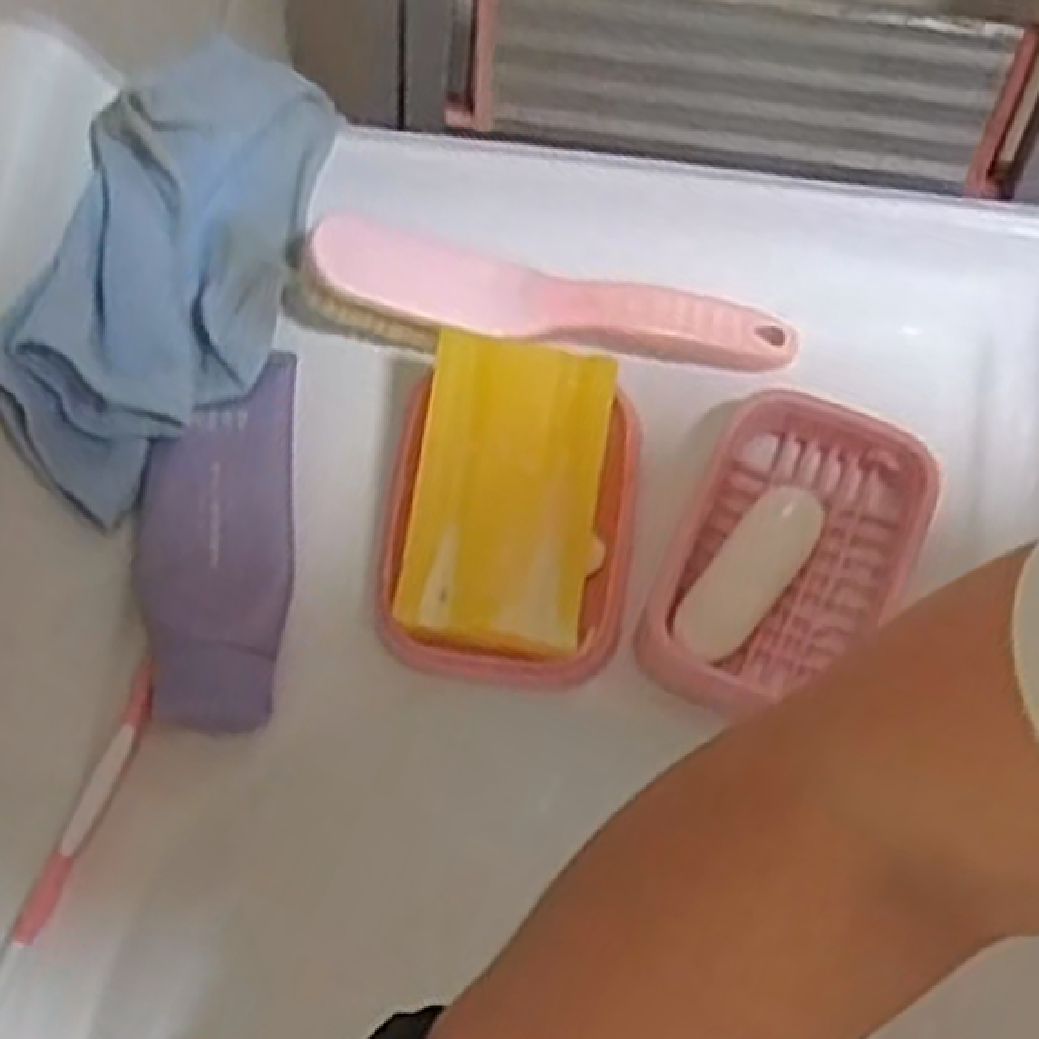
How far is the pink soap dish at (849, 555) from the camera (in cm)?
53.2
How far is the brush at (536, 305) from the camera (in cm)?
54.1
